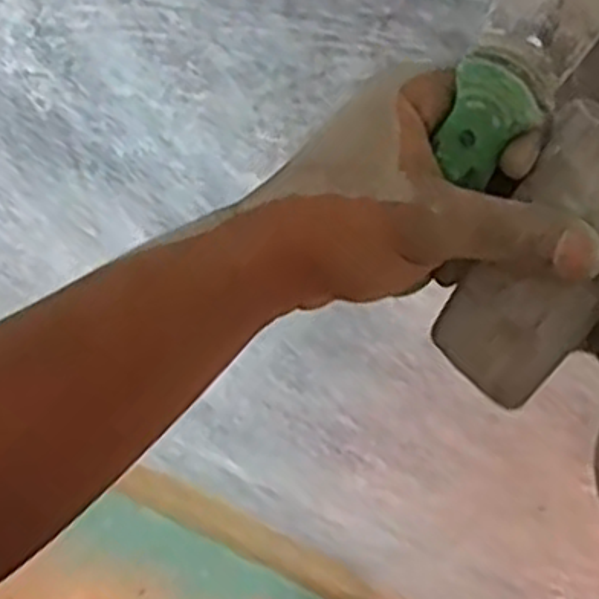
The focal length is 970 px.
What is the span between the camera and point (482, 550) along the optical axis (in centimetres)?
107.2

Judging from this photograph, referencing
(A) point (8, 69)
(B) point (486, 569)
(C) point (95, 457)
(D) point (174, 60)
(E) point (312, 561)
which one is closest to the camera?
(C) point (95, 457)

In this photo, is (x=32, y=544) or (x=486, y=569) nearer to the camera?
(x=32, y=544)

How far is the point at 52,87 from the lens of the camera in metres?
0.63

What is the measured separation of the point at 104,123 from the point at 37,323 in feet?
1.02

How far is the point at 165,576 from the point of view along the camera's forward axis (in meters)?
1.90

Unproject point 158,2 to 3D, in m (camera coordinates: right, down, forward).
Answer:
(-0.073, -0.153, 0.494)

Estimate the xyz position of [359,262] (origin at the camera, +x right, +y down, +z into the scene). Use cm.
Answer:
(2.0, -1.2, 32.0)

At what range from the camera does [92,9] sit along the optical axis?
53.0 cm

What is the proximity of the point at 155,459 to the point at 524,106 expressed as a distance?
126.1 cm

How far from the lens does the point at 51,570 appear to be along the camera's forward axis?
1.85 meters

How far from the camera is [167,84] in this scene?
1.852 ft

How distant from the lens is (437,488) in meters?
0.96

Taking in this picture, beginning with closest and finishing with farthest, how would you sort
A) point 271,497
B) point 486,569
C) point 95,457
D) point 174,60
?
point 95,457 < point 174,60 < point 486,569 < point 271,497

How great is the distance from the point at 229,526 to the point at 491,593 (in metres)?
0.52

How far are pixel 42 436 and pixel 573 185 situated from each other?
0.21 m

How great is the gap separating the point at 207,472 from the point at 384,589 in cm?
31.6

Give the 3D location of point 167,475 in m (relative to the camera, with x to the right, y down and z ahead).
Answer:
(-0.206, 0.274, 1.534)

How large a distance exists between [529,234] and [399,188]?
4.4cm

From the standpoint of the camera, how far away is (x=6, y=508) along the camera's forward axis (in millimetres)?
381

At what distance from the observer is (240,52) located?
0.50 meters

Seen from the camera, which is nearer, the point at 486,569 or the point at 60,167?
the point at 60,167

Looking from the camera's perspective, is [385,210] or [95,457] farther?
[95,457]
